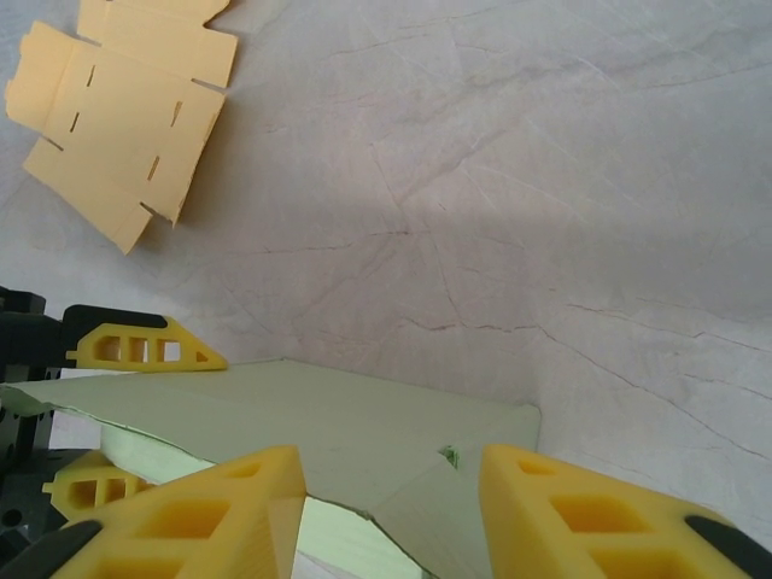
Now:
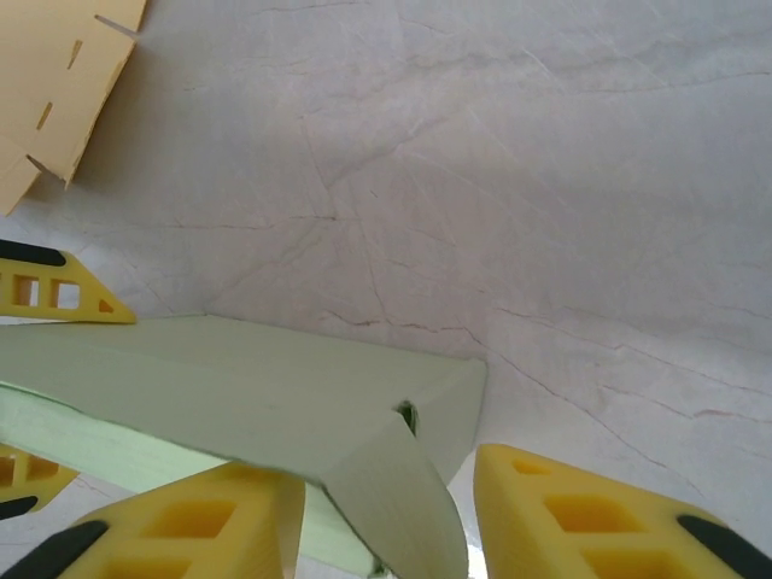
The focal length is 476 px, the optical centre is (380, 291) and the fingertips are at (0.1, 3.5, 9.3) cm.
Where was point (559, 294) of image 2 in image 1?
[631, 287]
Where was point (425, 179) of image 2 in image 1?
[489, 188]
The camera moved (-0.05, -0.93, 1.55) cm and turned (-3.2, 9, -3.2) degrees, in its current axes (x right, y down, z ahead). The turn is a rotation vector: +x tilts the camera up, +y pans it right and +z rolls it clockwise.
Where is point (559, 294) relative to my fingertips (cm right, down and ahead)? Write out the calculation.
Match in image 1: (631, 287)
Lens distortion: small
With the camera's turn undone = (631, 287) rotated by (3.2, -9, 3.2) degrees = (543, 273)
Parallax in y = 273 - 294 = -21 px
Pixels from centre = 273 - 291 = -18 px
Depth = (focal length · move down - pixels from centre · move ahead) / parallax = (476 · (-0.93) - (-18) · 1.55) / (-21) = (-442.68 - (-27.9)) / (-21) = -414.78 / (-21) = 19.8 cm
Right of the camera = (x - centre x) · depth / focal length = (559 - 380) · 19.8 / 476 = 7.4 cm
Down from the camera = (y - centre y) · depth / focal length = (294 - 291) · 19.8 / 476 = 0.1 cm
From the fingertips = (right, down, depth) - fingertips = (7.4, 0.1, 19.8) - (0.1, 3.5, 9.3) = (7.3, -3.4, 10.5) cm
Would closing now pinch that exact spot? no
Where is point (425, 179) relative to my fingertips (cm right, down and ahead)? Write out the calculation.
Match in image 1: (489, 188)
Lens distortion: small
With the camera's turn undone = (489, 188) rotated by (3.2, -9, 3.2) degrees = (420, 167)
Parallax in y = 167 - 179 = -12 px
Pixels from centre = 167 - 291 = -124 px
Depth = (focal length · move down - pixels from centre · move ahead) / parallax = (476 · (-0.93) - (-124) · 1.55) / (-12) = (-442.68 - (-192.2)) / (-12) = -250.48 / (-12) = 20.9 cm
Right of the camera = (x - centre x) · depth / focal length = (425 - 380) · 20.9 / 476 = 2.0 cm
Down from the camera = (y - centre y) · depth / focal length = (179 - 291) · 20.9 / 476 = -4.9 cm
From the fingertips = (right, down, depth) - fingertips = (2.0, -4.9, 20.9) - (0.1, 3.5, 9.3) = (1.9, -8.4, 11.6) cm
Would closing now pinch that exact spot? no
